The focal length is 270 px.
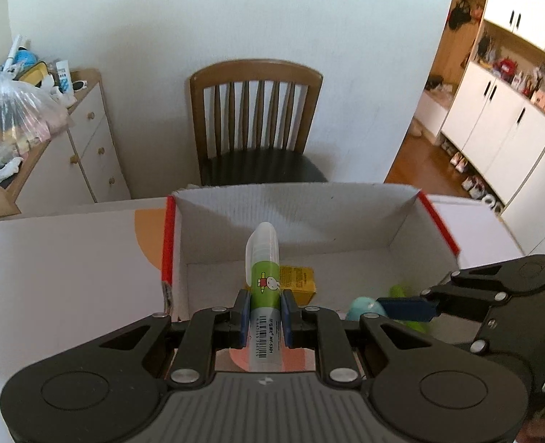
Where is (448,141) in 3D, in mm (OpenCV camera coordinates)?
(1718, -797, 2145)

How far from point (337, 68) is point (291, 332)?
996 mm

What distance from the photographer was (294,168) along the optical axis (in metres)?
0.99

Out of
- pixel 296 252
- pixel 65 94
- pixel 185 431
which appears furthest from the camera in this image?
pixel 65 94

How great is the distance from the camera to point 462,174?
6.475ft

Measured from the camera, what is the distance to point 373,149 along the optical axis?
119.4 centimetres

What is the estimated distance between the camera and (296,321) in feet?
0.33

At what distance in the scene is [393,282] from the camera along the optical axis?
1.037 feet

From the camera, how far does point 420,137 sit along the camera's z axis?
7.626 ft

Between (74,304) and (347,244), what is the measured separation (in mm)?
342

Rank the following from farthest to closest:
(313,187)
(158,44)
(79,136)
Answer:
(158,44) > (79,136) > (313,187)

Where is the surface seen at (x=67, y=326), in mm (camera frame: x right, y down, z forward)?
(-230, 116, 222)

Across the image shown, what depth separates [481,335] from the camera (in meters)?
0.09

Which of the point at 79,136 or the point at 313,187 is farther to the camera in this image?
the point at 79,136

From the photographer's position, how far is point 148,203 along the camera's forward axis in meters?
0.35

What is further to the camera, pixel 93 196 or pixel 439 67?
pixel 439 67

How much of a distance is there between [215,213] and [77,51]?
0.86 m

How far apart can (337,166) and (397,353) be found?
124.0 centimetres

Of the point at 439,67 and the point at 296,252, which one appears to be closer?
the point at 296,252

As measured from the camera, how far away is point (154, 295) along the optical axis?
0.887 feet

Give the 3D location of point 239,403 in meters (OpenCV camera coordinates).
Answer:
(-0.007, 0.038, 0.047)

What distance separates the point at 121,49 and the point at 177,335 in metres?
0.92

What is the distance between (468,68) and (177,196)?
2.58 metres
